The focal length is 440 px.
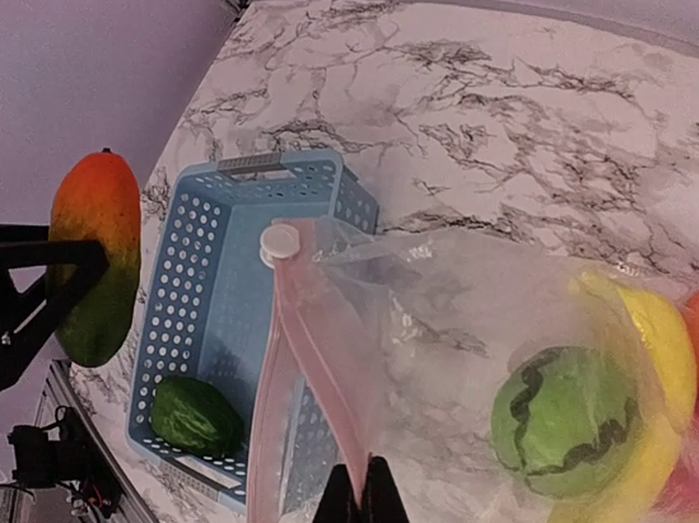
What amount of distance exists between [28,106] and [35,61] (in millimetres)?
66

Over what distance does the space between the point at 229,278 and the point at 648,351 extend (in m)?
0.41

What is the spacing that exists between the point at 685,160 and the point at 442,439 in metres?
0.30

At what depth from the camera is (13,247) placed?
6.05 inches

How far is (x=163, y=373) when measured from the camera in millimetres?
421

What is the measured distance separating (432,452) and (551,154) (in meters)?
0.26

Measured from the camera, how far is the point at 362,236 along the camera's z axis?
15.06 inches

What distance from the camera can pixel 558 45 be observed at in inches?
13.71

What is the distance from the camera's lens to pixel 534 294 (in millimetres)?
311

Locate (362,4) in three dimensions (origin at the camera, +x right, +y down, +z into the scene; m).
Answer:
(0.017, -0.322, 0.488)

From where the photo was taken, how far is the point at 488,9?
403 millimetres

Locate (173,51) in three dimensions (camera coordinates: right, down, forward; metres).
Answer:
(-0.290, -0.347, 0.631)

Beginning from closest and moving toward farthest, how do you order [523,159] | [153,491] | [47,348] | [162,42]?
[523,159] → [153,491] → [162,42] → [47,348]

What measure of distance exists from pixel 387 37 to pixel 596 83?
0.779 ft

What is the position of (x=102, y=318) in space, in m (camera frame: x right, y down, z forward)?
(-0.127, 0.030, 0.201)

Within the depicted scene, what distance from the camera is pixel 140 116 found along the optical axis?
632 millimetres

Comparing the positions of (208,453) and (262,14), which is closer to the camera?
(208,453)

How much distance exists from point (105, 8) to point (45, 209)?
0.32 meters

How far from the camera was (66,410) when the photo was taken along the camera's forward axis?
585 mm

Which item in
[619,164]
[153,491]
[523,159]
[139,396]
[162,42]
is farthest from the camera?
[162,42]

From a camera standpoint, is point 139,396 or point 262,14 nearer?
point 139,396

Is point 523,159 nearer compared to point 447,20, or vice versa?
point 523,159

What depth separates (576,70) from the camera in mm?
335
